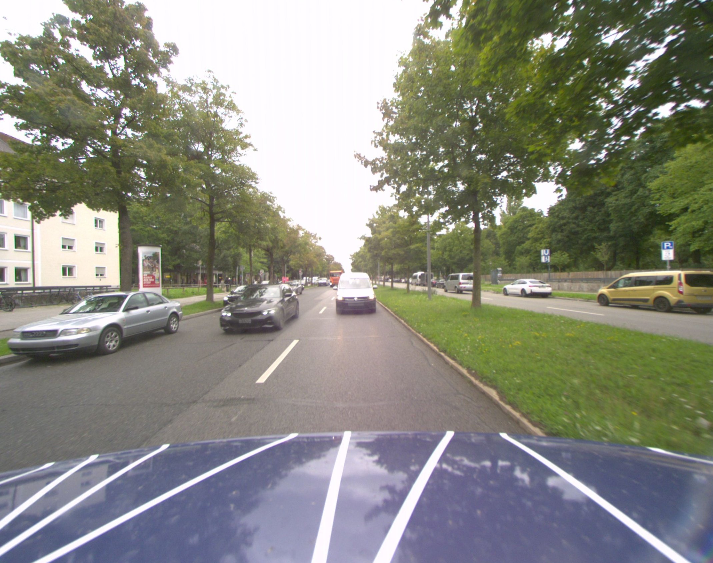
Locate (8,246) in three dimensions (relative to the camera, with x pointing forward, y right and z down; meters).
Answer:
(25.54, -30.35, -3.04)

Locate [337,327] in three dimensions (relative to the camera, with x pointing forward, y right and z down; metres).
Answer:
(10.30, -0.66, 1.57)

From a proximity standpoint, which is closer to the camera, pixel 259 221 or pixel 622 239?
pixel 259 221

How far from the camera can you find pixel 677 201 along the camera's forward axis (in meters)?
27.8

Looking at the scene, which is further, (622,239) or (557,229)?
(557,229)

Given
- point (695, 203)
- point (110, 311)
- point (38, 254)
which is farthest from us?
point (38, 254)

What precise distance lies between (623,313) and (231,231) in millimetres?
22129

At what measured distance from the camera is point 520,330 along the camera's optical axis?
7.55 meters

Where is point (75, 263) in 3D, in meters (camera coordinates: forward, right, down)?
(31.95, -30.55, -1.91)

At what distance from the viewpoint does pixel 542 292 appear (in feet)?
77.2

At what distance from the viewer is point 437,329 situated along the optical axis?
7925mm

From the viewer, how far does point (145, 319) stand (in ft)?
26.4

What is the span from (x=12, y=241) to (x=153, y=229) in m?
19.1

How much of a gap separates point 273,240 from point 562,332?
21502 millimetres

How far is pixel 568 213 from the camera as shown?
47488 mm

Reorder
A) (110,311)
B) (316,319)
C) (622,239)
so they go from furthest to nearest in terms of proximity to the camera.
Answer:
(622,239), (316,319), (110,311)

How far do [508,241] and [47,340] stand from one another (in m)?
76.8

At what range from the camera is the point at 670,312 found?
13.3 meters

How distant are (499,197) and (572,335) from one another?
4.24m

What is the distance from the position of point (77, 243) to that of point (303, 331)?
1468 inches

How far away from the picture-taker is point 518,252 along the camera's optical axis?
66725 mm

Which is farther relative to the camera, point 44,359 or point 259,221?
point 259,221

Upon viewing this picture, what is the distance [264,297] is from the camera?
1210 cm
